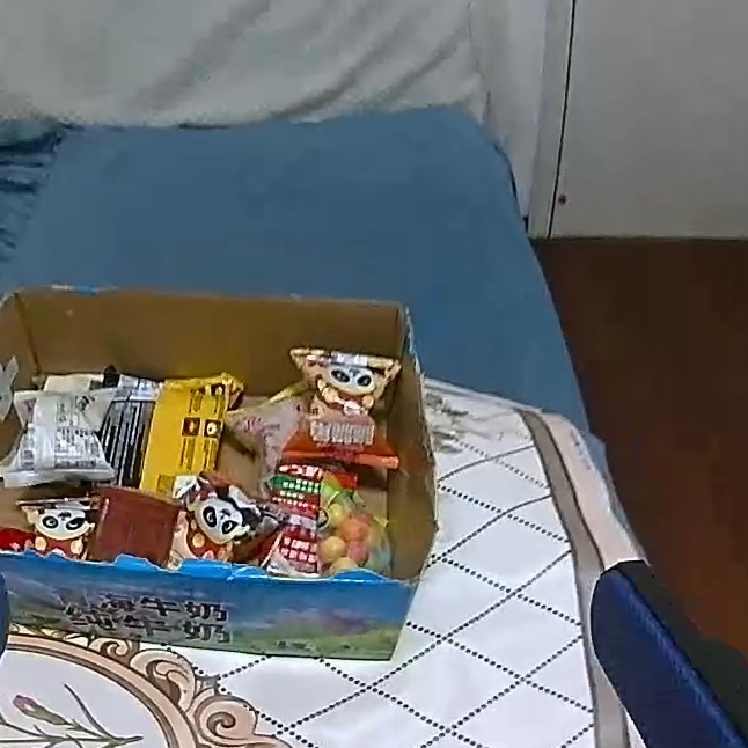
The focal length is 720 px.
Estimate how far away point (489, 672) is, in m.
0.45
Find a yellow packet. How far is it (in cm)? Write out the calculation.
Pixel: (189, 408)
Edges: (152, 419), (219, 444)
Size in pixels = sqrt((219 - 152)^2 + (444 - 419)^2) = 72 px
Actual size ≈ 6.0 cm
Depth = focal length * actual size / size in pixels = 720 * 6.0 / 72 = 60.0 cm
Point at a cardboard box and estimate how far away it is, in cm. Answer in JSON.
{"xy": [158, 335], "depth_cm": 60.3}
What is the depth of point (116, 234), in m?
1.47
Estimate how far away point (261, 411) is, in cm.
57.7
